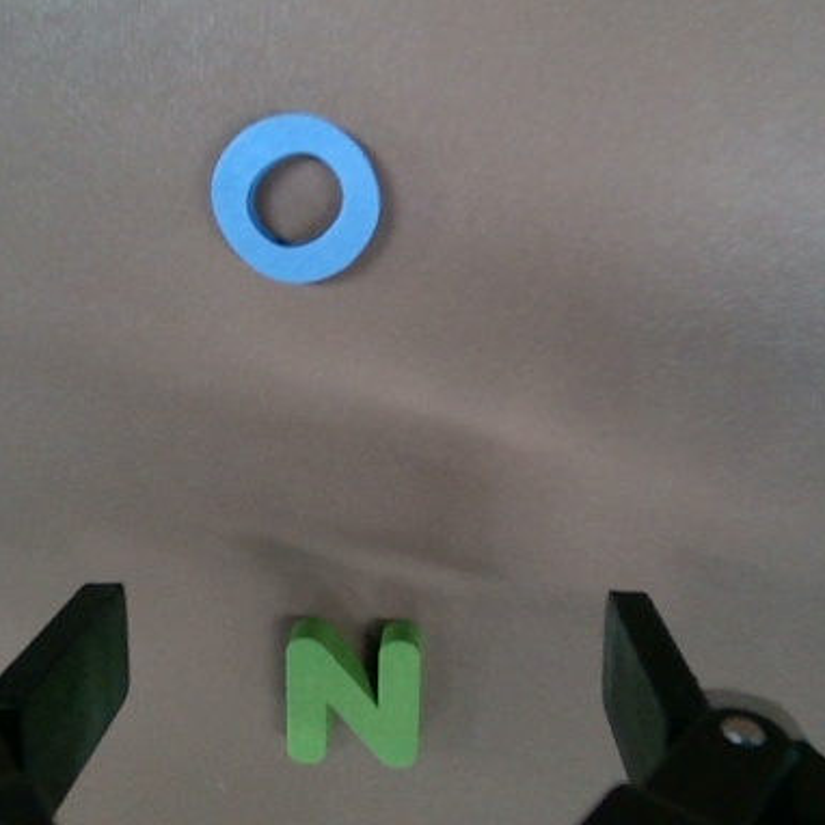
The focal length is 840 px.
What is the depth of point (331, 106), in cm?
16.9
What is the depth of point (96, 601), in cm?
14.0
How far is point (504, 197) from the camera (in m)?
0.171
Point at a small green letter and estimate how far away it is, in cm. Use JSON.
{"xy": [329, 683], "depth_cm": 18.6}
